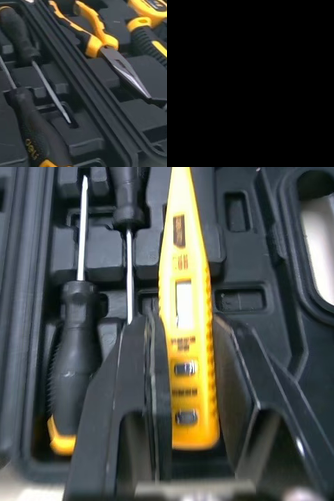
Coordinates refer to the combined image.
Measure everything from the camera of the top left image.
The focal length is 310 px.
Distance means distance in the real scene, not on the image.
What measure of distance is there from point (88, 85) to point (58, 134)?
5.8 centimetres

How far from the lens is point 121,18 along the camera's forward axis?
1.155 ft

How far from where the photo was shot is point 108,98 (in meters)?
0.244

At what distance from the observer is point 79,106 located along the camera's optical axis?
23.9cm

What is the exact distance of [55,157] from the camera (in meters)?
0.192

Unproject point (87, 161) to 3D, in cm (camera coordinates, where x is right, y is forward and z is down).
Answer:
(0.2, 20.6, 5.2)

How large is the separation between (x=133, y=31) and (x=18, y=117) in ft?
0.568

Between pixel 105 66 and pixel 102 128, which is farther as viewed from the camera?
pixel 105 66

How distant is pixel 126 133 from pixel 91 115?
28 millimetres

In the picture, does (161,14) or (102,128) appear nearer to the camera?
(102,128)

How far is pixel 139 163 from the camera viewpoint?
0.700ft

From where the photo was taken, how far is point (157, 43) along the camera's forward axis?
326mm

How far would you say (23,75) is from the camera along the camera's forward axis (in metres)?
0.250

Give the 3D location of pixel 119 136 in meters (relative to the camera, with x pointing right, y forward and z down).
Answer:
(0.024, 0.216, 0.036)

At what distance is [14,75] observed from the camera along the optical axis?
0.248 m

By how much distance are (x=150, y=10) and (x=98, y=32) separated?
87mm

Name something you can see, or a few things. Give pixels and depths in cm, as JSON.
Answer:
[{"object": "screwdrivers", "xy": [33, 139], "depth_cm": 20.2}]

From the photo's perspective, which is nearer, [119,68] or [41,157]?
[41,157]
